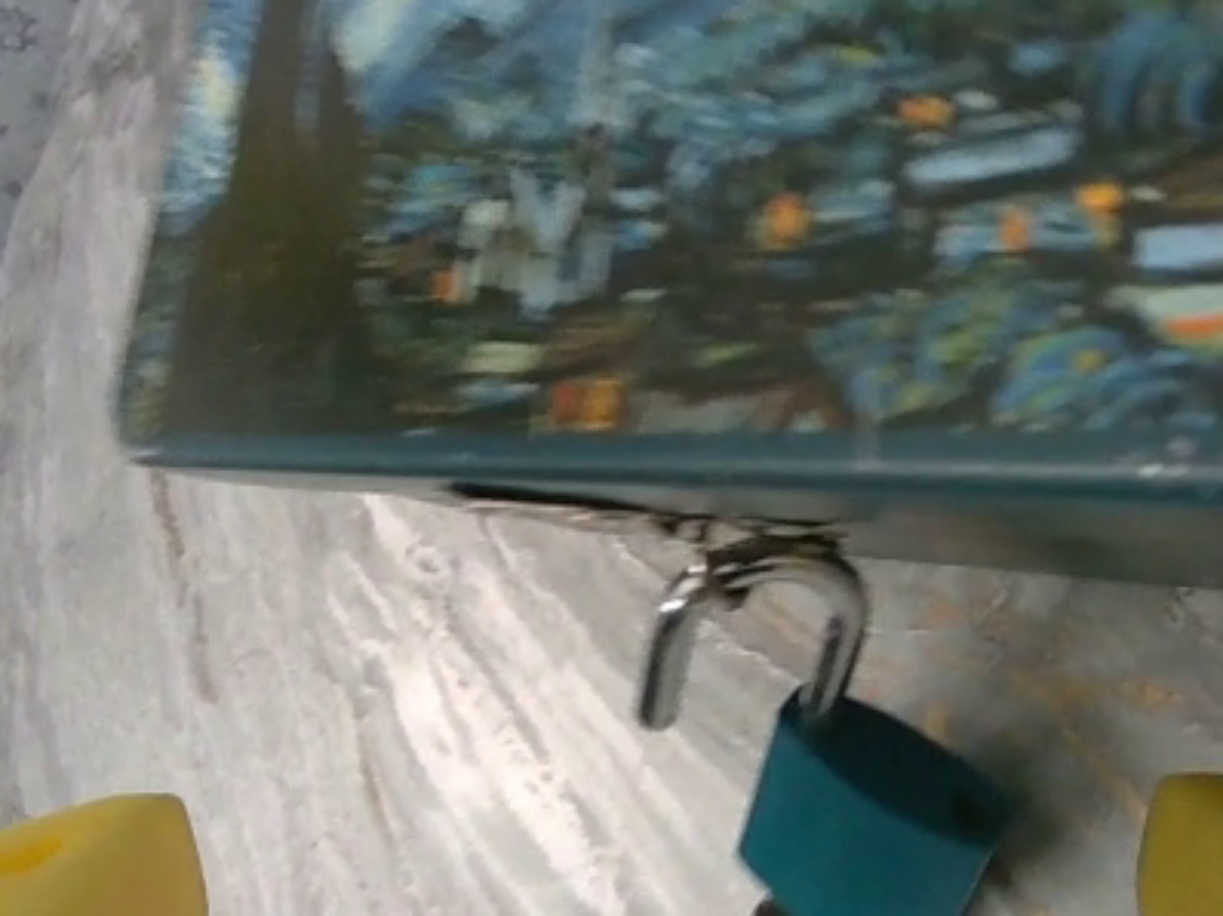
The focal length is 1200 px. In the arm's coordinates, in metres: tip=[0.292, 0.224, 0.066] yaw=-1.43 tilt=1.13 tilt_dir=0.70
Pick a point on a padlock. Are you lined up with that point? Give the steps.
Padlock: pixel (874, 831)
Spot straight below the gripper: (943, 855)
Gap right in the picture ≈ -0.005 m
Gap up in the picture ≈ 0.003 m
Picture right, in the arm's axes = (cos(yaw), sin(yaw)) = (cos(-1.43), sin(-1.43)) = (0.140, -0.990)
Picture up, in the arm's axes = (-sin(yaw), cos(yaw)) = (0.990, 0.140)
Move = gap right · picture right + gap up · picture up = -0.005 · (0.140, -0.990) + 0.003 · (0.990, 0.140) = (0.002, 0.005) m
Target = tip + move = (0.292, 0.224) + (0.002, 0.005) = (0.294, 0.229) m
Distance to move = √(0.002² + 0.005²) = 0.005 m
Lined up (within 0.02 m)? 0.005 < 0.02, so yes
